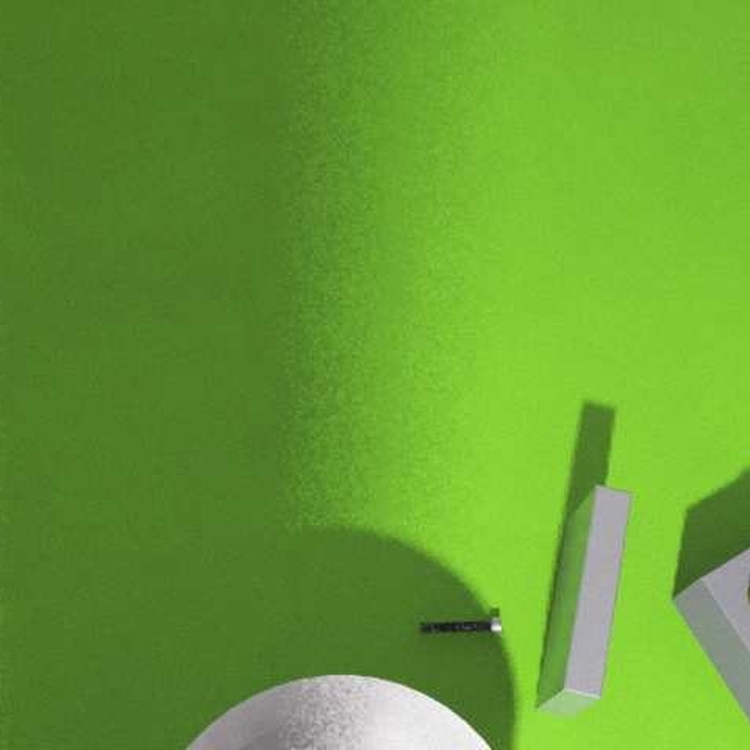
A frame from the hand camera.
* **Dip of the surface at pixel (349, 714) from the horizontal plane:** 83 deg
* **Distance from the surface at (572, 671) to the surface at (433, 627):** 7.6 cm
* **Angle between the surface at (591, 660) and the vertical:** 90 deg
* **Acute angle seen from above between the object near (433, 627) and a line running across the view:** 2 deg
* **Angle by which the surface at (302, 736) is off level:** 0 deg
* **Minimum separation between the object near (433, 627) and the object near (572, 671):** 2.1 cm
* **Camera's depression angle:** 67 deg
